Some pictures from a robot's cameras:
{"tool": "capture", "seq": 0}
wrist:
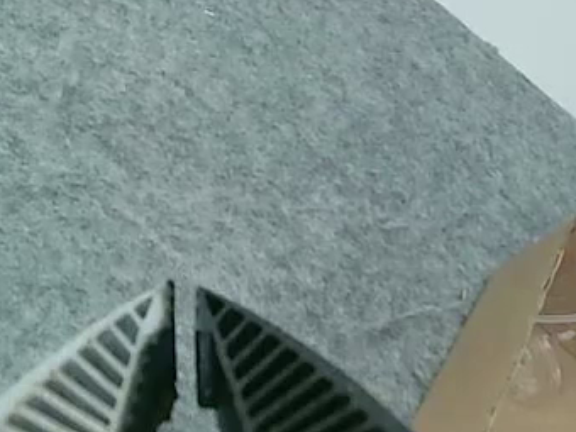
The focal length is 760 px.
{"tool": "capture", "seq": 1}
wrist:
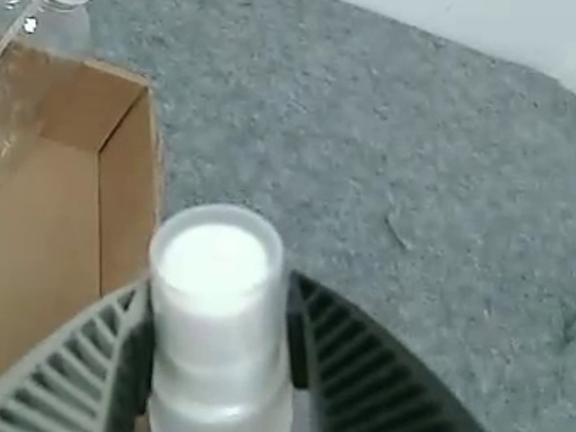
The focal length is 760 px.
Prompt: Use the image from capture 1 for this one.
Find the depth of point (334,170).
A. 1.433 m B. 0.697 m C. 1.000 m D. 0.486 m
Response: D

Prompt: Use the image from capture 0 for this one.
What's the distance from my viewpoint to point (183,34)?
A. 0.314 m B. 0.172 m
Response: A

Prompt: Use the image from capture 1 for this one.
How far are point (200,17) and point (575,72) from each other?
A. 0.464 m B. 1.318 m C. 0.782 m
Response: A

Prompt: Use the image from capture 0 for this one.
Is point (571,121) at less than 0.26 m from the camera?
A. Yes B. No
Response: B

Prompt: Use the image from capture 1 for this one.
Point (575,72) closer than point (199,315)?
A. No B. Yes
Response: A

